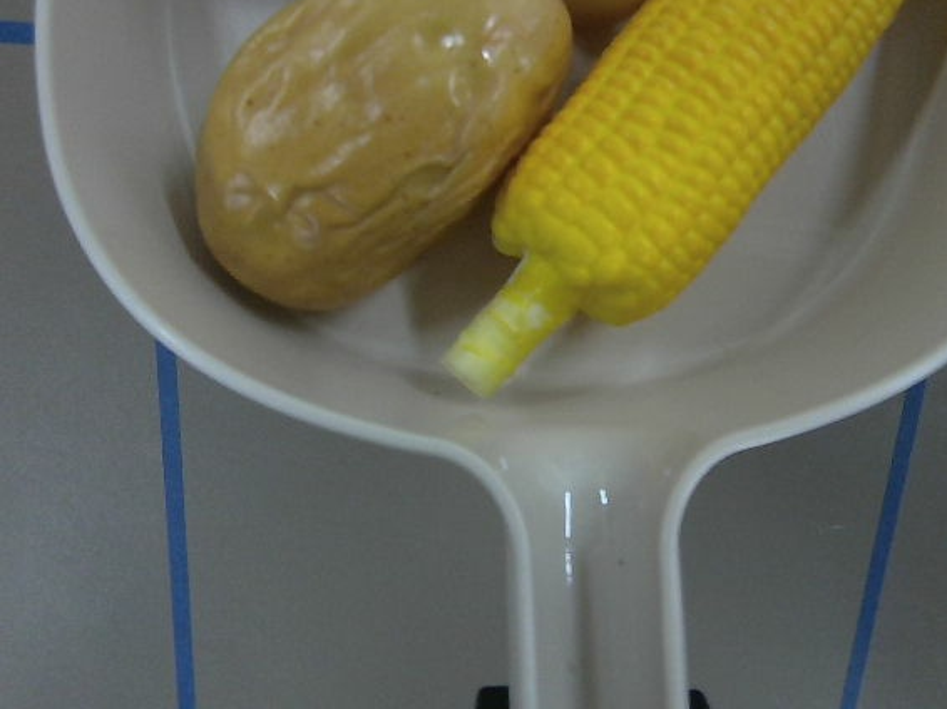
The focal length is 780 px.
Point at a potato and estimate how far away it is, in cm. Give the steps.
Location: (380, 102)
Endpoints: (276, 17), (468, 208)
Size in pixels = sqrt((468 - 276)^2 + (208 - 17)^2) = 271 px
Physical size ≈ 5.6 cm
Depth = focal length * physical size / size in pixels = 780 * 5.6 / 271 = 16.1 cm
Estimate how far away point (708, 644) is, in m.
0.464
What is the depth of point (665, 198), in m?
0.158
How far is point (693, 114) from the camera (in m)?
0.162
